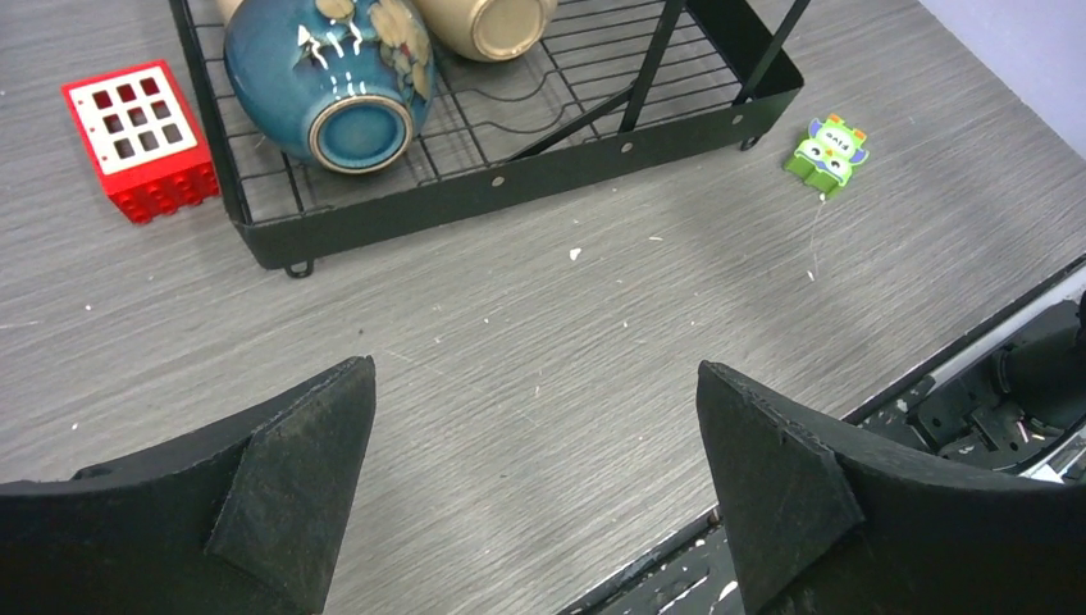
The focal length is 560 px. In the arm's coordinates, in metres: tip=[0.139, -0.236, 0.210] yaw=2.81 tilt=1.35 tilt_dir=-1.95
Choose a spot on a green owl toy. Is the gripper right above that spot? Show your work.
Green owl toy: at (831, 153)
Going straight down, the gripper lands at: (475, 493)
Offset right in the picture ≈ 0.276 m
Offset up in the picture ≈ 0.272 m
Picture right, in the arm's axes = (cos(yaw), sin(yaw)) = (cos(2.81), sin(2.81)) = (-0.946, 0.326)
Picture up, in the arm's axes = (-sin(yaw), cos(yaw)) = (-0.326, -0.946)
Move = offset right · picture right + offset up · picture up = 0.276 · (-0.946, 0.326) + 0.272 · (-0.326, -0.946) = (-0.350, -0.167) m
Target = tip + move = (0.139, -0.236) + (-0.350, -0.167) = (-0.211, -0.403) m
Length of the move = √((-0.350)² + (-0.167)²) = 0.388 m
Lined up (within 0.02 m)? 0.388 ≥ 0.02, so no
